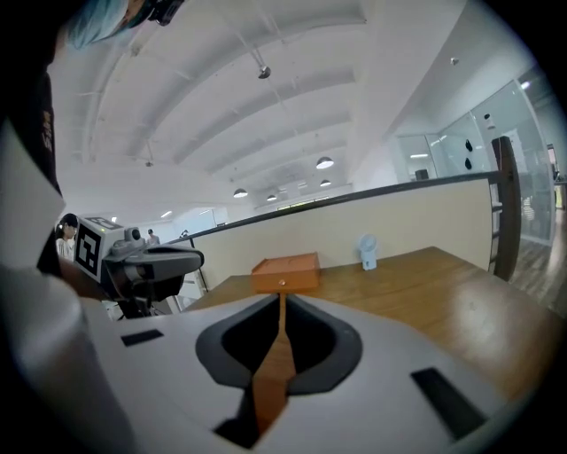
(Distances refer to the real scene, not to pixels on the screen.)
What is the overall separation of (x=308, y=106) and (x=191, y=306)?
4.105 metres

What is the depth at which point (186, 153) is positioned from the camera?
10.680 ft

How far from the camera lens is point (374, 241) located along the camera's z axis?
16.37 inches

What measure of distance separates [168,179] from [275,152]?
12.168 ft

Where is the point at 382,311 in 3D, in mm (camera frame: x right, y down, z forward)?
(215, 188, 228)

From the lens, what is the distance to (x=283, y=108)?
2643mm

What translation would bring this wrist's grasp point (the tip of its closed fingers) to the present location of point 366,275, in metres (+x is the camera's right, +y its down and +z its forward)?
(0.277, 0.109, 0.285)

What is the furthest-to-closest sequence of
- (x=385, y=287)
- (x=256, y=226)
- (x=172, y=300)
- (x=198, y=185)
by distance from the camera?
1. (x=198, y=185)
2. (x=172, y=300)
3. (x=256, y=226)
4. (x=385, y=287)

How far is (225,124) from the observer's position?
9.080 feet

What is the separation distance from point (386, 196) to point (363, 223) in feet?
0.464

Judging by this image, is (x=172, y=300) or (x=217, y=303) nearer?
(x=217, y=303)

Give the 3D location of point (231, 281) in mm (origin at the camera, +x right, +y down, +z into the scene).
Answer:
(-266, 274, 615)

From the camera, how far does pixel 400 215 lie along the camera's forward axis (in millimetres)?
427

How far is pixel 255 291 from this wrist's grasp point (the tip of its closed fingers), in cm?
43.0

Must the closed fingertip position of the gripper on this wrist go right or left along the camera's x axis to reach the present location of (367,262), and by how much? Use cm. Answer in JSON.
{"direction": "right", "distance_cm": 29.4}

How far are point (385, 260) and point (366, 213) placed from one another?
200 millimetres

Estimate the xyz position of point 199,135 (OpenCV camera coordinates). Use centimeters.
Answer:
(-228.4, -245.2, 282.1)

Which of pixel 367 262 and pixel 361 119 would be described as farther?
pixel 361 119

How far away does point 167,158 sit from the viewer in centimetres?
309.7

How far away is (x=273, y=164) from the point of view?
466.6 cm

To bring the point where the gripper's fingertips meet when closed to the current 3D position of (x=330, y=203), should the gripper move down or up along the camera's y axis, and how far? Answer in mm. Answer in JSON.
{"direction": "up", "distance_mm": 144}

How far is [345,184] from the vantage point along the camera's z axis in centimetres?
514.5

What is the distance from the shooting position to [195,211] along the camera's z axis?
5.243 metres

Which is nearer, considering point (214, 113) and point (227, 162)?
point (214, 113)

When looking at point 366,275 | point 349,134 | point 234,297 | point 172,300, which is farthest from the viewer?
point 349,134

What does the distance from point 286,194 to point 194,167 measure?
12.257 ft

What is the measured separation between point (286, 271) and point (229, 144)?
4.283 meters
